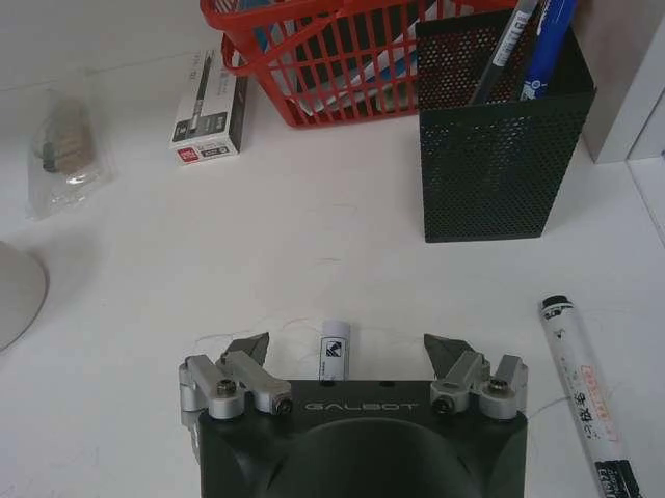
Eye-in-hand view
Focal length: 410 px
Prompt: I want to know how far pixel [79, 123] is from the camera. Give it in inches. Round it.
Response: Its depth is about 17 inches.

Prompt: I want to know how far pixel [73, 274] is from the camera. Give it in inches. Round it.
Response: Its depth is about 13 inches.

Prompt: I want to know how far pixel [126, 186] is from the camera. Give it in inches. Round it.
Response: Its depth is about 14 inches.

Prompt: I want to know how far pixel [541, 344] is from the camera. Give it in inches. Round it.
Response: Its depth is about 9 inches.

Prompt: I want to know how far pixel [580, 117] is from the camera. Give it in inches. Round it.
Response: Its depth is about 7 inches.

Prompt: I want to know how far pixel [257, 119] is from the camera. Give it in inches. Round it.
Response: Its depth is about 15 inches.

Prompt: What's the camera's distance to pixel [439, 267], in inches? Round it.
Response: That's 10 inches.

